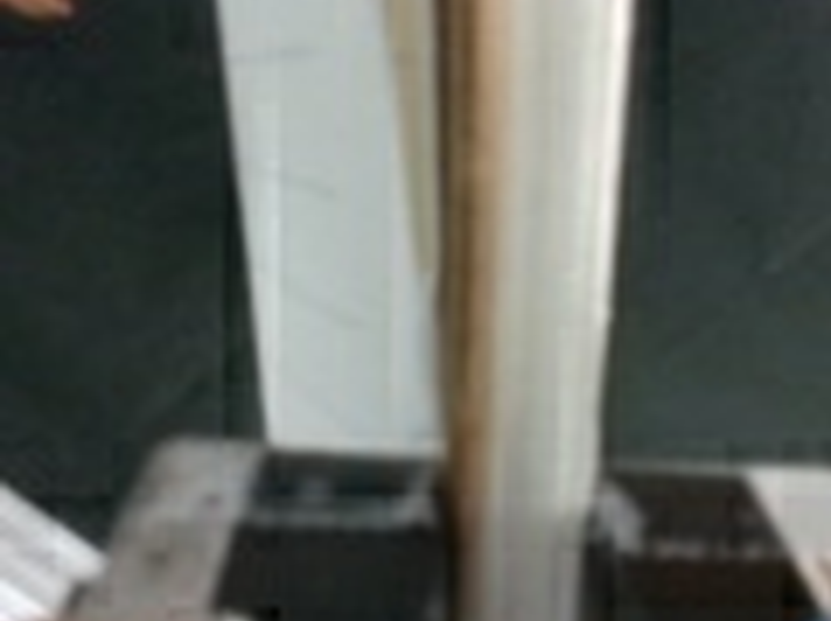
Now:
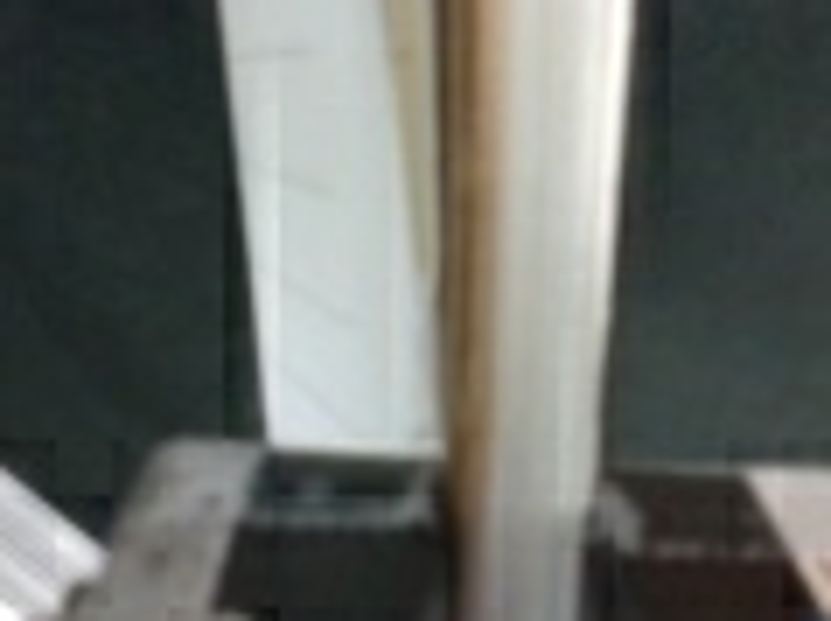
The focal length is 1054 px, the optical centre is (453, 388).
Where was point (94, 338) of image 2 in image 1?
[19, 345]
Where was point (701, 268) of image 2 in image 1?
hidden
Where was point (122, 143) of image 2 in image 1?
[29, 173]
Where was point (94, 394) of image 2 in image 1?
[23, 395]
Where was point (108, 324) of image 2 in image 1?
[30, 332]
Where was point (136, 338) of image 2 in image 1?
[56, 342]
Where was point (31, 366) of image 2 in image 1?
out of view
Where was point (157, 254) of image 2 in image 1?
[67, 267]
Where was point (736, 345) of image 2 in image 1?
hidden
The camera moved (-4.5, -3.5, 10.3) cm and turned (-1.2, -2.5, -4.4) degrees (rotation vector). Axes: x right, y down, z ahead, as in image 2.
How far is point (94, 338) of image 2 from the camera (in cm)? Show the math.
Match in image 1: (19, 345)
Lens distortion: small
With the camera's turn undone = (19, 345) rotated by (1.2, 2.5, 4.4) degrees = (77, 293)
Shift in y = 293 - 338 = -45 px
Pixels from centre = 293 - 388 = -95 px
Depth = (focal length × move down - pixels from centre × move ahead) / shift = (1054 × (-3.5) - (-95) × 10.3) / (-45) = (-3689 - (-978.5)) / (-45) = -2710.5 / (-45) = 60.2 cm
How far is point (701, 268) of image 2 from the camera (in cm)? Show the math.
Match in image 1: hidden, so can't triangulate
Estimated depth ≈ 51.1 cm
